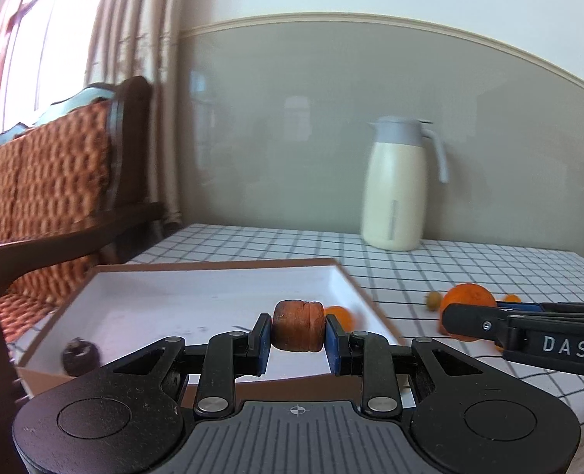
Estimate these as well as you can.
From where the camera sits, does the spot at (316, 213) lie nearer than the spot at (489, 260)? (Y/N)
N
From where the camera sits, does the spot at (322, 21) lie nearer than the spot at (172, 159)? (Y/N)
Y
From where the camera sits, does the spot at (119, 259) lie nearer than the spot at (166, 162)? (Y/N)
Y
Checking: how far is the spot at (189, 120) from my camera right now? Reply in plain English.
In this image, the depth of the spot at (189, 120) is roughly 70.2 centimeters.
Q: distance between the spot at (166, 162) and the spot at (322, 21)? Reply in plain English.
Taking depth into account, the spot at (166, 162) and the spot at (322, 21) are 54.8 centimeters apart.
